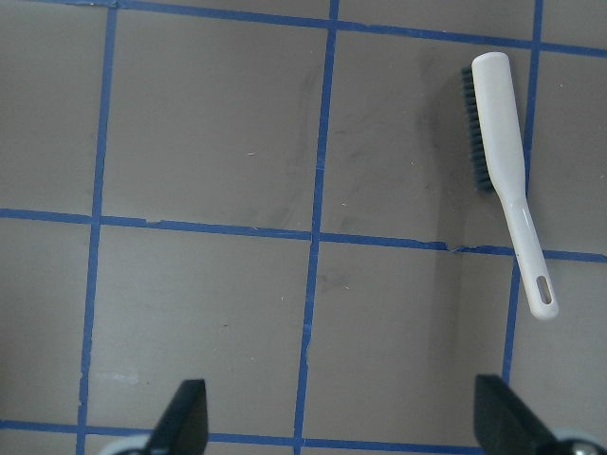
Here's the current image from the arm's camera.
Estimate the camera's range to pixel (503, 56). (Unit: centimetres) Roughly 45.3 cm
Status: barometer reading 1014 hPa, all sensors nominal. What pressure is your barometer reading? 1014 hPa
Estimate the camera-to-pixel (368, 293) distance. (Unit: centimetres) Roughly 50.3 cm
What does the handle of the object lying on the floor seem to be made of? It seems to be made of white plastic.
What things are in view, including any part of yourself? A white brush with dark bristles, a tiled floor, and your gripper's fingers
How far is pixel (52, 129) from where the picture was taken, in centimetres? Roughly 48.0 cm
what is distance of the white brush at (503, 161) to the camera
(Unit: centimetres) Roughly 45.1 cm
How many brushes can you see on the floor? One brush
